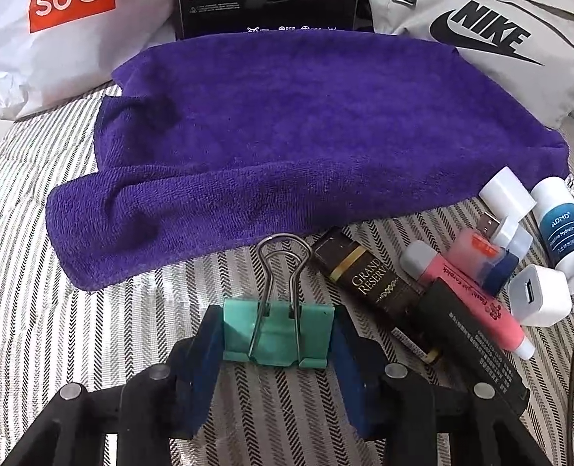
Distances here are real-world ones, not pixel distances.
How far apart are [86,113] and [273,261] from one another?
23.9 centimetres

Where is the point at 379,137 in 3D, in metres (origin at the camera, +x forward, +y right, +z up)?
(0.199, 0.065, 0.066)

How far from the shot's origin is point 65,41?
0.593 feet

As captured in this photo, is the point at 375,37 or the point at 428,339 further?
the point at 375,37

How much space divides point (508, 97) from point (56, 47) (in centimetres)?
43.3

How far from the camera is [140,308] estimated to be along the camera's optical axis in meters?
0.125

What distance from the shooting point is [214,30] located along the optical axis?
0.941 ft

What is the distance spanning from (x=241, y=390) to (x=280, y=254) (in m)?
0.066

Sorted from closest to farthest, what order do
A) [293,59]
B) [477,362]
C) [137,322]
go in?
[477,362] < [137,322] < [293,59]

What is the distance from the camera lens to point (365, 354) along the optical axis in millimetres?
82

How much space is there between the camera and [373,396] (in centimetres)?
6.6

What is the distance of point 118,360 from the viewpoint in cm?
10.9

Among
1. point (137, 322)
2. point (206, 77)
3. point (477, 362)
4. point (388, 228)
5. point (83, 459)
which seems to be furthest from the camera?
point (206, 77)

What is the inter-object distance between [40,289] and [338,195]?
166 millimetres

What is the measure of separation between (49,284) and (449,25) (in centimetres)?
44.1

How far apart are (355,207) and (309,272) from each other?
39 mm

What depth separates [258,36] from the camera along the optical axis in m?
0.247

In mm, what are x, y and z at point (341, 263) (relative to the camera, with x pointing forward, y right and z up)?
(133, 24, -14)

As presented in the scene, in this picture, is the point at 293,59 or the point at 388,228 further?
the point at 293,59

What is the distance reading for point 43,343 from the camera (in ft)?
0.353

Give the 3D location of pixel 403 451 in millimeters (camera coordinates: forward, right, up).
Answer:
(46, 24, -44)

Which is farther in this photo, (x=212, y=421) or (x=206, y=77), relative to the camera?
(x=206, y=77)

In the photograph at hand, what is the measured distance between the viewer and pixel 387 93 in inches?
9.54
